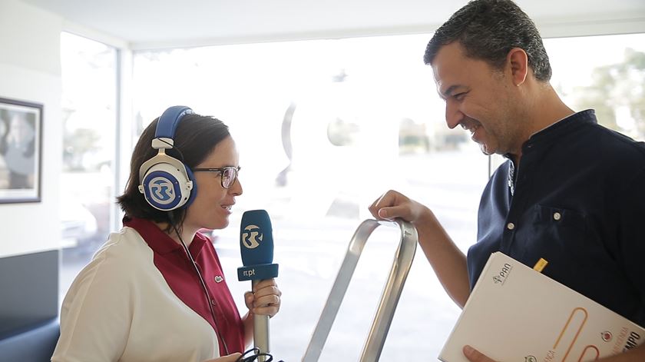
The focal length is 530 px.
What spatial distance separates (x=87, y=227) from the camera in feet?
12.1

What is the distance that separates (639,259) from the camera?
1038 mm

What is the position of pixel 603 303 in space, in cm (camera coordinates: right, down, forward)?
(59, 26, 112)

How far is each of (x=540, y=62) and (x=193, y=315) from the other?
3.46 ft

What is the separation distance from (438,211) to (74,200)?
2.44m

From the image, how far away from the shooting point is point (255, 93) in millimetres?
3705

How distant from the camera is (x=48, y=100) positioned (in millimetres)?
3221

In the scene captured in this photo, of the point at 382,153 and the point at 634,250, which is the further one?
the point at 382,153

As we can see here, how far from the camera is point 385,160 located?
3.54 meters

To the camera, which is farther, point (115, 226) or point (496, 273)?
point (115, 226)

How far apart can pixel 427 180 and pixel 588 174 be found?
91.3 inches

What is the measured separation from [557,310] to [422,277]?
8.01 feet

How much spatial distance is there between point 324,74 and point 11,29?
1.87 meters

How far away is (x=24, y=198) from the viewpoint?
3.07m

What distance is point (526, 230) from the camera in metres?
1.24

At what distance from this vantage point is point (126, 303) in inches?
46.7

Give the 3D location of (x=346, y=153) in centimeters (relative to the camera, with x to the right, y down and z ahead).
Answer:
(16, -19, 359)

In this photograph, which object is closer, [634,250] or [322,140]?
[634,250]

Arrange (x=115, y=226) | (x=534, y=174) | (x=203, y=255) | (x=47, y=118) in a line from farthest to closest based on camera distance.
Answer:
(x=115, y=226) → (x=47, y=118) → (x=203, y=255) → (x=534, y=174)

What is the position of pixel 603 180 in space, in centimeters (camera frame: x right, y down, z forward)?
(59, 0, 112)

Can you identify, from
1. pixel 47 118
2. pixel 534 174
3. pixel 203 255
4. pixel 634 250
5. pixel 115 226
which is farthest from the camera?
pixel 115 226

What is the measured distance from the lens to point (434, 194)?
136 inches

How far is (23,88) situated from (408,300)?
266 centimetres
